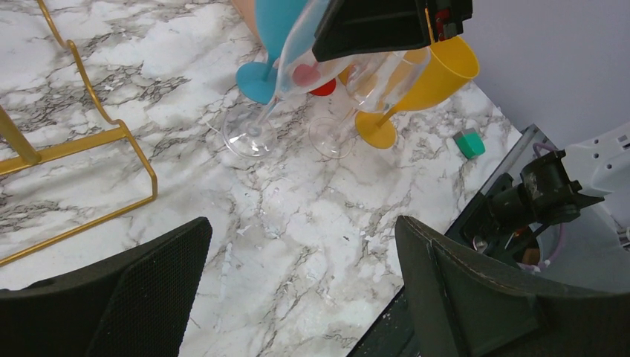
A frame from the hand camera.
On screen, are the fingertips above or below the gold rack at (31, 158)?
Below.

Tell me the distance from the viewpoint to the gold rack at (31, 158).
About 256 mm.

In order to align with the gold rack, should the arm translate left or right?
Left!

